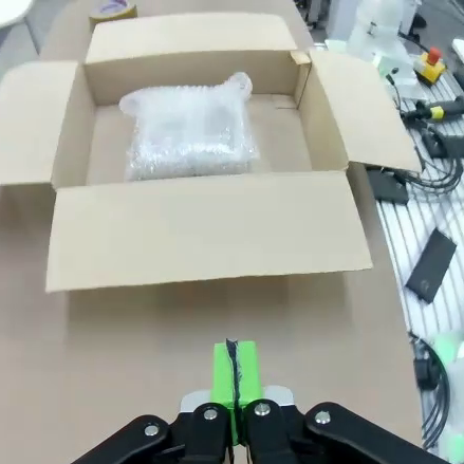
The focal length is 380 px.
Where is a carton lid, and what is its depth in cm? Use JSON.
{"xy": [160, 232], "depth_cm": 39.3}
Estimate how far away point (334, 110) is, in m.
0.466
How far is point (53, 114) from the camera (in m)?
0.465
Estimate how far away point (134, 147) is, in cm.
49.7
